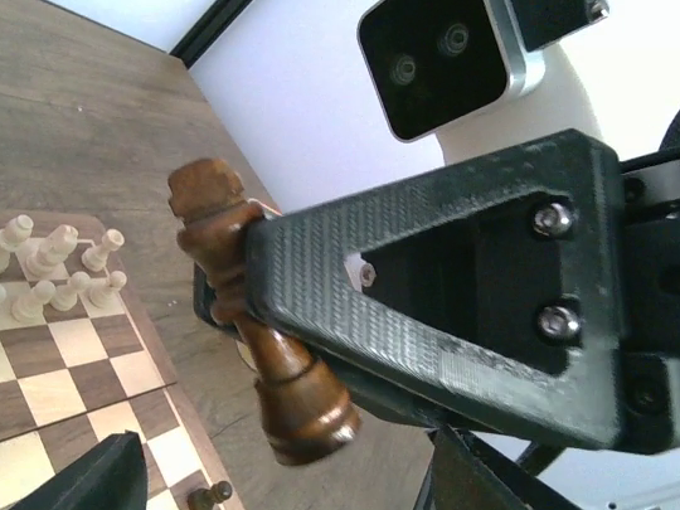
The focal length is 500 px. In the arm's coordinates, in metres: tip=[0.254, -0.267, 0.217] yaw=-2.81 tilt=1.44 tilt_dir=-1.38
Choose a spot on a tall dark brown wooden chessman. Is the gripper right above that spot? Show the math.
Tall dark brown wooden chessman: at (294, 402)
Spot straight below the gripper: (290, 461)
Offset right in the image ~ -0.015 m
Offset up in the image ~ -0.004 m
Image right, in the arm's axes = (cos(yaw), sin(yaw)) = (cos(-2.81), sin(-2.81)) = (-0.946, -0.326)
Image up, in the arm's axes = (-sin(yaw), cos(yaw)) = (0.326, -0.946)
Move = offset right * image right + offset up * image up = -0.015 * (-0.946, -0.326) + (-0.004) * (0.326, -0.946) = (0.013, 0.009) m
Target = tip + move = (0.254, -0.267) + (0.013, 0.009) = (0.267, -0.258) m
Distance to move = sqrt(0.013**2 + 0.009**2) = 0.016 m
Lined up (within 0.02 m)? 0.016 < 0.02, so yes
